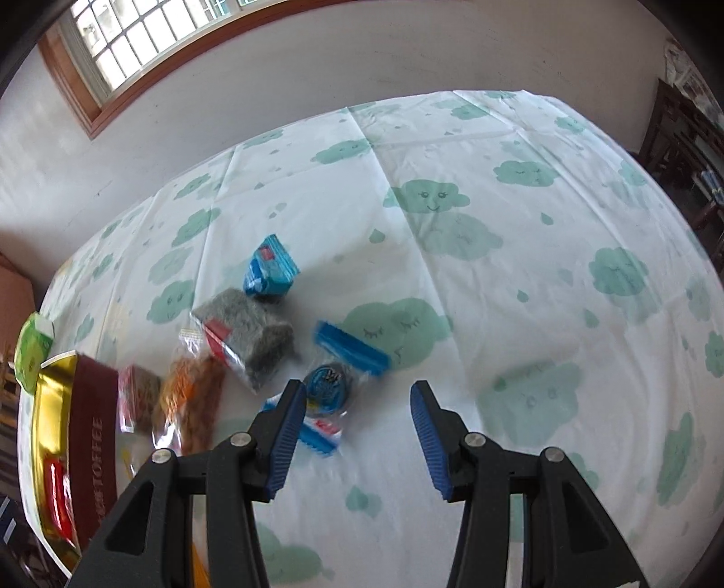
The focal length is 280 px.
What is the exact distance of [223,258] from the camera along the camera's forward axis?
0.218 meters

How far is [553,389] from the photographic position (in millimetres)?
119

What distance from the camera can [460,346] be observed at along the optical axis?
0.142 metres

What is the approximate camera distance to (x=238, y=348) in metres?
0.130

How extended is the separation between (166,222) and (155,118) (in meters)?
0.904

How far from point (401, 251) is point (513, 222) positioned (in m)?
0.090

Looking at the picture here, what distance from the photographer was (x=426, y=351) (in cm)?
14.6

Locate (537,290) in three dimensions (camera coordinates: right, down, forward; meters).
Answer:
(0.113, -0.014, 0.146)

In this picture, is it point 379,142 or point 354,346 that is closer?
point 354,346

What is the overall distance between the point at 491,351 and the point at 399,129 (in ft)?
0.867

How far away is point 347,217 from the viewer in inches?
8.15

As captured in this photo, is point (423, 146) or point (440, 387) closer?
point (440, 387)

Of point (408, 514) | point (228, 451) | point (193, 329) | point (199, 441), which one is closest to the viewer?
point (228, 451)

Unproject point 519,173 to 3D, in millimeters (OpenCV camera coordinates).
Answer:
(149, -127, 198)

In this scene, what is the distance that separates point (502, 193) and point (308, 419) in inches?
8.50

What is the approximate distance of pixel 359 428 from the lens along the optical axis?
134 mm

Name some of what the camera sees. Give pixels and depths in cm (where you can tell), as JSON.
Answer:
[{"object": "blue pack", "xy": [269, 267], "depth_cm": 15.6}, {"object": "dark cabinet", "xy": [683, 145]}, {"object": "blue-wrapped candy", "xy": [328, 385], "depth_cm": 13.1}, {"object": "grey packet", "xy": [249, 339], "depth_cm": 13.3}]

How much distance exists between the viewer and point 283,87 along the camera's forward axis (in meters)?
0.719
